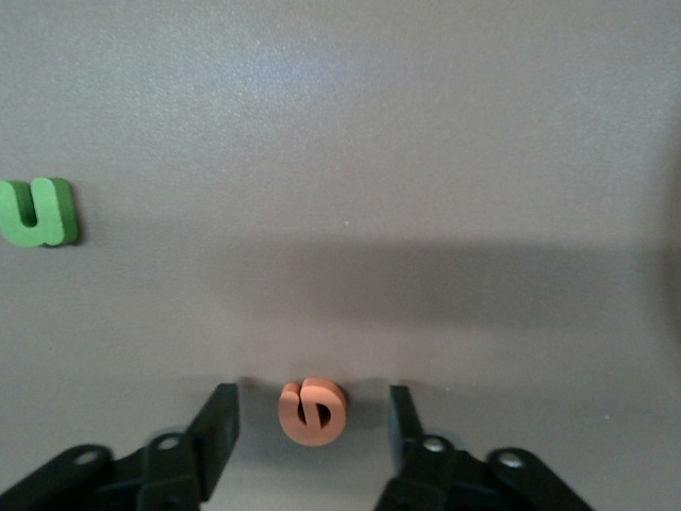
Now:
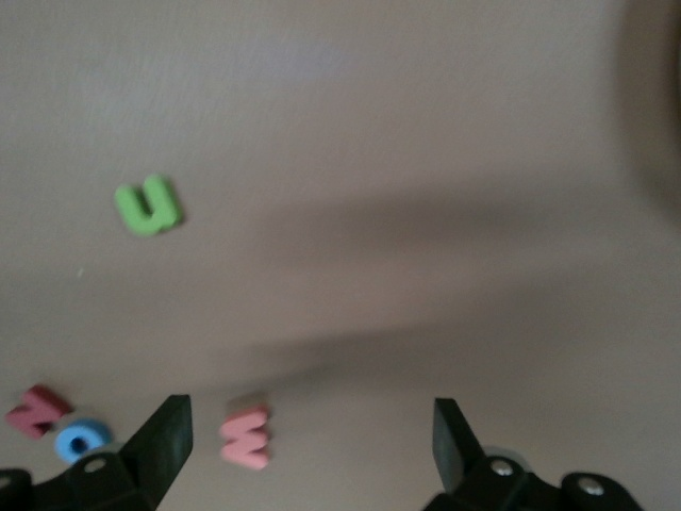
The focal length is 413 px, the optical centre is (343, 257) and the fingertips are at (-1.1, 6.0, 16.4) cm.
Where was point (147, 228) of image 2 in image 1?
[22, 239]
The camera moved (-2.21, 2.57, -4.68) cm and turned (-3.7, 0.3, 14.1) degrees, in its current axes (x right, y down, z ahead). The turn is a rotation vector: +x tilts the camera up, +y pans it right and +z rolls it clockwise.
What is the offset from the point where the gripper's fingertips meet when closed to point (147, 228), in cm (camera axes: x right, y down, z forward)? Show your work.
Same point in image 1: (22, 239)
Lens distortion: small
Without the rotation = (22, 239) rotated by (3.7, -0.3, -14.1) degrees = (21, 292)
Disparity in x = 21 − 147 = -126 px
Pixels from centre = 21 − 343 = -322 px
Depth = (focal length × move right − pixels from centre × move ahead) ÷ disparity = (413 × (-2.21) − (-322) × (-4.68)) ÷ (-126) = (-912.73 − 1506.96) ÷ (-126) = -2419.69 ÷ (-126) = 19.2 cm
Right of the camera = (x − centre x) × depth ÷ focal length = (147 − 343) × 19.2 ÷ 413 = -9.1 cm
Down from the camera = (y − centre y) × depth ÷ focal length = (228 − 257) × 19.2 ÷ 413 = -1.3 cm
From the fingertips = (right, down, depth) − fingertips = (-9.1, -1.3, 19.2) − (-1.1, 6.0, 16.4) = (-8.0, -7.3, 2.8) cm
Between the fingers? no
